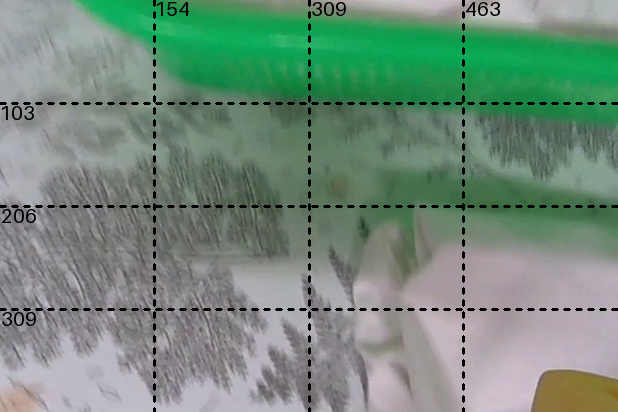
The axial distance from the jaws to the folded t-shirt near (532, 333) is 3.6 inches.
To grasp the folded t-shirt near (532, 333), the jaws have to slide right.
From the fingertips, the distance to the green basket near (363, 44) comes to 4.4 inches.
